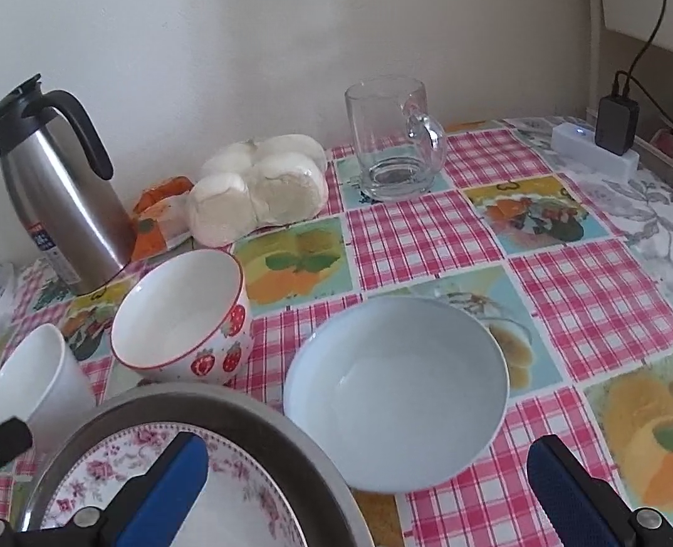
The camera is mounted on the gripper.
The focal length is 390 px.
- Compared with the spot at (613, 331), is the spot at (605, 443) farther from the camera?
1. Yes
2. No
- 2.
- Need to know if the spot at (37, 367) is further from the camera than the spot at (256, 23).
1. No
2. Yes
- 1.
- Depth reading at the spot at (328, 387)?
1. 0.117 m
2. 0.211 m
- 2.
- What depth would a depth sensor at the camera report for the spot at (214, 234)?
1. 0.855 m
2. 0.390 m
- 2.
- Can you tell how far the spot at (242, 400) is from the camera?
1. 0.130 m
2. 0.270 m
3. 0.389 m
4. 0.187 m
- 4.
